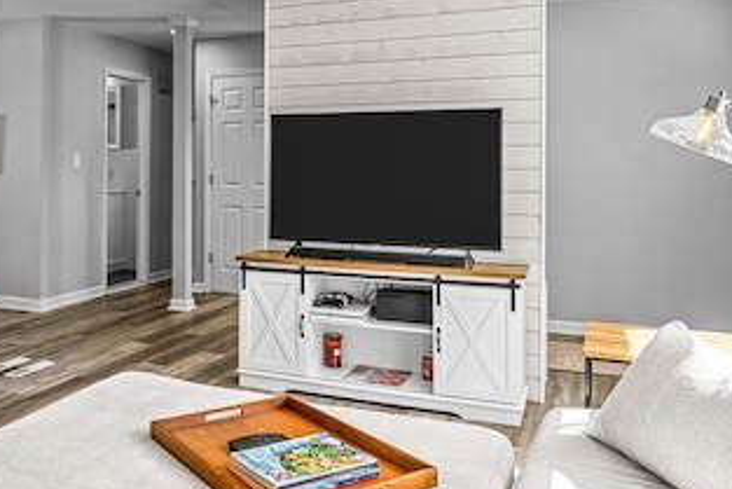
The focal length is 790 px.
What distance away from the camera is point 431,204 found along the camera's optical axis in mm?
4087

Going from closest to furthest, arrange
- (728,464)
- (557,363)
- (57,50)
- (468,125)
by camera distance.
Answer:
(728,464)
(468,125)
(557,363)
(57,50)

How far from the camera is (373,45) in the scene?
14.1ft

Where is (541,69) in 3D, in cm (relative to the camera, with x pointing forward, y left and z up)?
(409, -85, 88)

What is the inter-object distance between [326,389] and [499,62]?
189 centimetres

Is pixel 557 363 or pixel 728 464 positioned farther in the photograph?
pixel 557 363

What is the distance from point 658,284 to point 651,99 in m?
1.23

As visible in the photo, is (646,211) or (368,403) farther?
(646,211)

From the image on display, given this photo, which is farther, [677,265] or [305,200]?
[677,265]

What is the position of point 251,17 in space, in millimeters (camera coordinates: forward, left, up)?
(6113, 907, 1802)

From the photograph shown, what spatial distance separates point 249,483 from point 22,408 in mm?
2490

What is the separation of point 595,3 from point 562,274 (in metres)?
1.88

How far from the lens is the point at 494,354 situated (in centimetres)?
388

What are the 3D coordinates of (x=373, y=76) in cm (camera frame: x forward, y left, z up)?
(432, -3, 92)

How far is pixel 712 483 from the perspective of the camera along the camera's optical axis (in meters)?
1.78

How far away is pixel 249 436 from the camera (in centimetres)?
191

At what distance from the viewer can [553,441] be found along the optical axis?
88.6 inches

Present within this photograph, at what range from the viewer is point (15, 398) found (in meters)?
3.80

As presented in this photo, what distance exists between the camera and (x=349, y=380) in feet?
13.7

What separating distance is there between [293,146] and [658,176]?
2694mm

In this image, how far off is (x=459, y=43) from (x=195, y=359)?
2.42 meters

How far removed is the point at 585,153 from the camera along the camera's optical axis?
5.75m

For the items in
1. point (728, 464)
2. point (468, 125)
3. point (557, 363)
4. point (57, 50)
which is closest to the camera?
point (728, 464)
